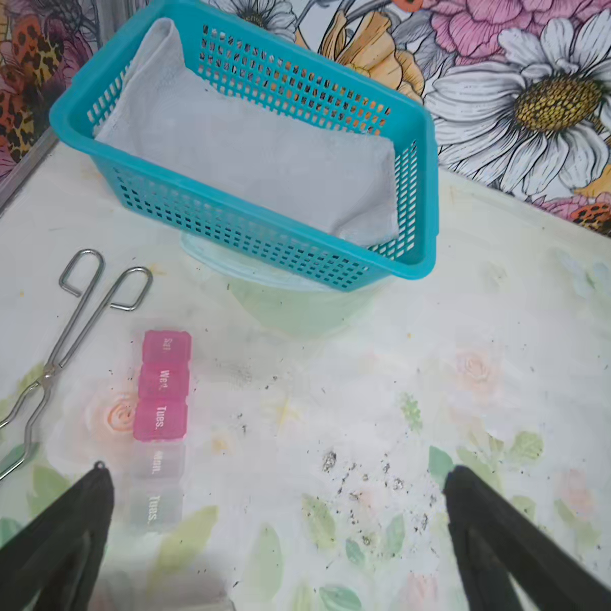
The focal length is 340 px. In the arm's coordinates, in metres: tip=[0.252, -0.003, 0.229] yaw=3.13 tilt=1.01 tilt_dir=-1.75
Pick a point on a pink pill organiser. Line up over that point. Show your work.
Pink pill organiser: at (161, 386)
Going straight down, the gripper lands at: (211, 502)
Gap right in the picture: about -0.050 m
Gap up in the picture: about 0.078 m
Picture right, in the arm's axes = (cos(yaw), sin(yaw)) = (cos(3.13), sin(3.13)) = (-1.000, 0.012)
Picture up, in the arm's axes = (-sin(yaw), cos(yaw)) = (-0.012, -1.000)
Move = gap right * picture right + gap up * picture up = -0.050 * (-1.000, 0.012) + 0.078 * (-0.012, -1.000) = (0.049, -0.079) m
New position = tip + move = (0.252, -0.003) + (0.049, -0.079) = (0.301, -0.082) m
Length of the move = sqrt(0.049^2 + (-0.079)^2) = 0.093 m
Lined up before the move (within 0.02 m)? 0.093 >= 0.02, so no
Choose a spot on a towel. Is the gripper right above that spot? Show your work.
Towel: at (243, 153)
Going straight down, the gripper lands at: (211, 502)
Gap right in the picture: about 0.004 m
Gap up in the picture: about 0.326 m
Picture right, in the arm's axes = (cos(yaw), sin(yaw)) = (cos(3.13), sin(3.13)) = (-1.000, 0.012)
Picture up, in the arm's axes = (-sin(yaw), cos(yaw)) = (-0.012, -1.000)
Move = gap right * picture right + gap up * picture up = 0.004 * (-1.000, 0.012) + 0.326 * (-0.012, -1.000) = (-0.008, -0.326) m
New position = tip + move = (0.252, -0.003) + (-0.008, -0.326) = (0.244, -0.329) m
Length of the move = sqrt((-0.008)^2 + (-0.326)^2) = 0.326 m
Lined up (within 0.02 m)? 0.326 >= 0.02, so no
